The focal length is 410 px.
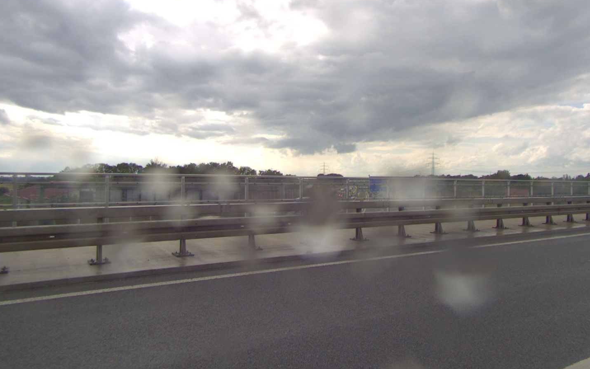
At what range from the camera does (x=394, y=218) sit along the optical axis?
30.3 feet

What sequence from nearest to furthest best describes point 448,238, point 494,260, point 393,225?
point 494,260, point 448,238, point 393,225

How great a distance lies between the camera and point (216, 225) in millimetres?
6874

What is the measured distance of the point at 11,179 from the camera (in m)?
7.94

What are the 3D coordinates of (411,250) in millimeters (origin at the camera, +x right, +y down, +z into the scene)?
(2192, 1191, 7964)

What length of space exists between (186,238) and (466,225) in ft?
24.8

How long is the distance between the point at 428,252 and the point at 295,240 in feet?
8.20

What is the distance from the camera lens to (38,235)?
5346 millimetres

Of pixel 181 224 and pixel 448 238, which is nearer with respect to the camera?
pixel 181 224

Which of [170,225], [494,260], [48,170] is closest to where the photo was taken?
[170,225]

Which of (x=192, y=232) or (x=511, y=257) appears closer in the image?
(x=192, y=232)

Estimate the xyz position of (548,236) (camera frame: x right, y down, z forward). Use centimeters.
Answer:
(609, 120, 1037)

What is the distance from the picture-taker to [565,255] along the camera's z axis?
8106 millimetres

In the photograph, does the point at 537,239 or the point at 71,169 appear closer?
the point at 71,169

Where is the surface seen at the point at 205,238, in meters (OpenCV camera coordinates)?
(-1.76, 1.02, 7.84)

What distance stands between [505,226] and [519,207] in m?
1.19

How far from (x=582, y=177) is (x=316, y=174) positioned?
1695 cm

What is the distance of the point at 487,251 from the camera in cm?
814

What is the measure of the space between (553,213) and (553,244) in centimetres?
732

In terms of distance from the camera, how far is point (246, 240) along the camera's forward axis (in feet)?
24.6

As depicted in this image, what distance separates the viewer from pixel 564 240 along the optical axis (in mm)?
9763

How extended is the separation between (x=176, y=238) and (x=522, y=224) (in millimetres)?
9904

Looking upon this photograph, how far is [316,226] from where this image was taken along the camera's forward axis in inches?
316
